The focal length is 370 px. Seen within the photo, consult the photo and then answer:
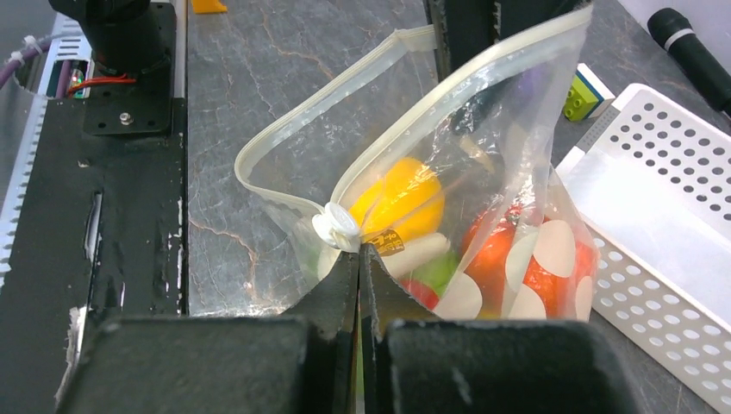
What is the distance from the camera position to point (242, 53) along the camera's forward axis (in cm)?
42.2

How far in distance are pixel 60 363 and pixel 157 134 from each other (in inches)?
7.71

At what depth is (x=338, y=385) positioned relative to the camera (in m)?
0.055

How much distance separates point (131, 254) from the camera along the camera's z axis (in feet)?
0.931

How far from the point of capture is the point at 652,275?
260 millimetres

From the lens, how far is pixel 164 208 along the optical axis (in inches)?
12.09

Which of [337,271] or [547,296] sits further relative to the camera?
[547,296]

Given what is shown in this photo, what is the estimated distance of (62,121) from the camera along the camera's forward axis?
1.083 feet

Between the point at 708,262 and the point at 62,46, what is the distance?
2.277 feet

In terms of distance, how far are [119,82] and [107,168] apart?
0.312ft

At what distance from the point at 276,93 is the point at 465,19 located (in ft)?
0.923

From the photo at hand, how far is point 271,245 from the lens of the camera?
1.011ft

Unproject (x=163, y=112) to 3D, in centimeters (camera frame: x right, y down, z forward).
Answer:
(-18.8, -9.0, 34.8)

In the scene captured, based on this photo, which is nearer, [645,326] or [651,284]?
[651,284]

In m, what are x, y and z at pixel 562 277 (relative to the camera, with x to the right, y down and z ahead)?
(0.099, 0.035, 0.185)

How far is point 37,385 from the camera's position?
0.231 meters

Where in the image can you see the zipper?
(320, 96)

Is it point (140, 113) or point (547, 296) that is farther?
point (140, 113)
